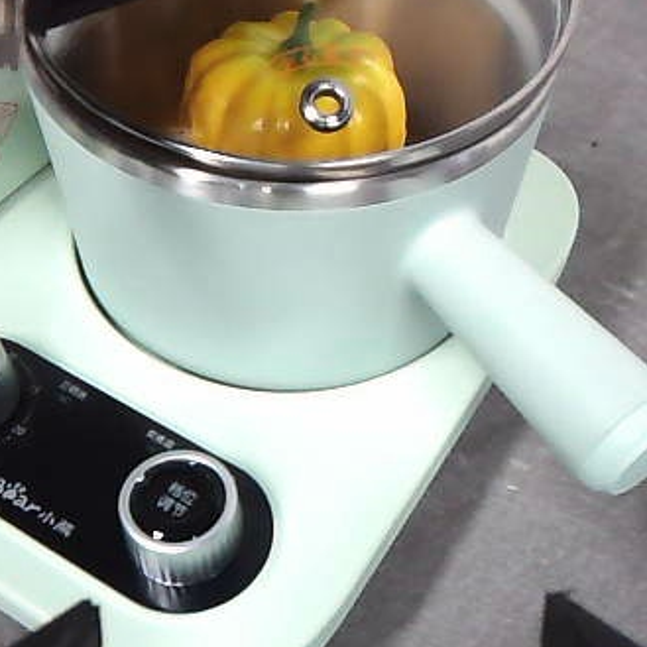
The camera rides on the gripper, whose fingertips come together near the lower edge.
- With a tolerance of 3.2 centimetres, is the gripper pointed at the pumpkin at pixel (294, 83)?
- No
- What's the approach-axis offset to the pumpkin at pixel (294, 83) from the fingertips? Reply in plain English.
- For the fingertips to be even with the pumpkin at pixel (294, 83), the arm must advance 21.3 centimetres.
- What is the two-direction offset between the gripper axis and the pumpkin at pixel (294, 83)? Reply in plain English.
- In the gripper's own frame, pointing the fingers straight at the pumpkin at pixel (294, 83) calls for a shift of 0.9 centimetres left and 6.8 centimetres up.
